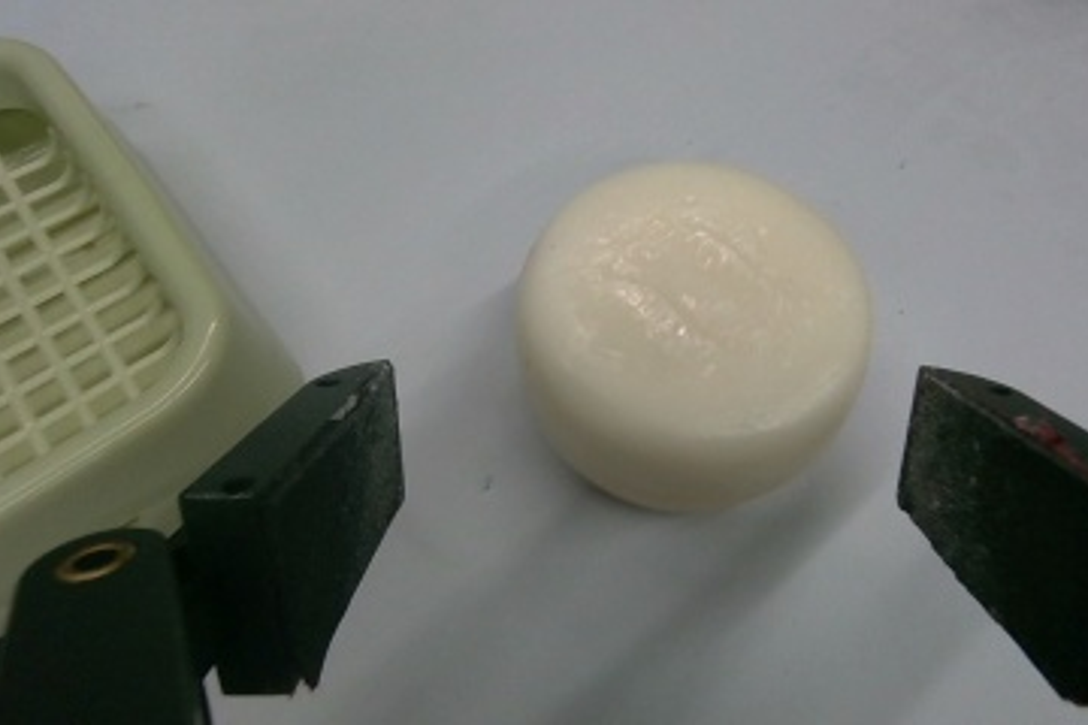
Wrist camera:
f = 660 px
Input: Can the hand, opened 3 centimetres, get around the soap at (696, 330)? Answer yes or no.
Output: no
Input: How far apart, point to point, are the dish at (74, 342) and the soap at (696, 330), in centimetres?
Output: Roughly 12.4 centimetres.
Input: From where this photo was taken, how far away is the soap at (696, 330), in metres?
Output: It's roughly 0.112 metres from the lens.
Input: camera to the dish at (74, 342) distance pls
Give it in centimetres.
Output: Roughly 13.2 centimetres.
